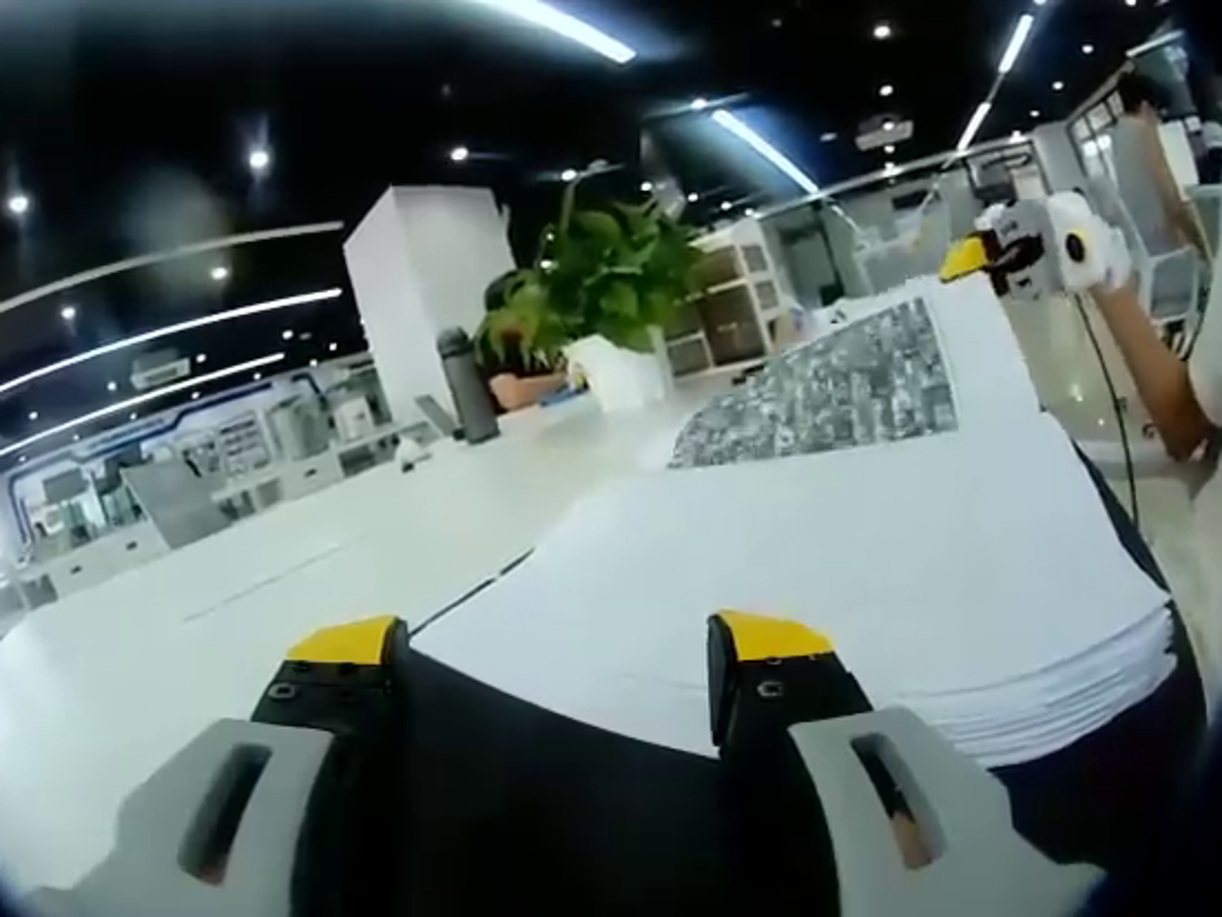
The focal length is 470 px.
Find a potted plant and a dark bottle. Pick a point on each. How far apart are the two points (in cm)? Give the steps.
Potted plant: pixel (609, 277), depth ~ 64.1 cm
Dark bottle: pixel (457, 351), depth ~ 92.9 cm
Offset in the image plane ~ 28.1 cm
Depth offset = 92.9 - 64.1 = 28.8 cm
Total distance = sqrt(offset in the image plane**2 + depth offset**2) = sqrt(28.1**2 + 28.8**2) = 40.2 cm
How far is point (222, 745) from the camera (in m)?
0.047
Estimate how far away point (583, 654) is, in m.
0.166
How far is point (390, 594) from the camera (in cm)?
28.4
